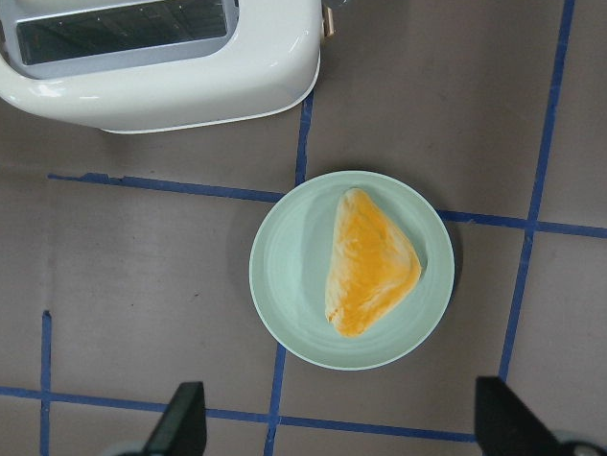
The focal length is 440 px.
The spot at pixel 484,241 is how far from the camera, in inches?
17.6 inches
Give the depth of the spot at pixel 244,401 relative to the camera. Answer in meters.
0.474 meters
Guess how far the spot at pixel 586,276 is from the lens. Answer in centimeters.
45.3 centimeters
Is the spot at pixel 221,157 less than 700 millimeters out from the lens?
yes
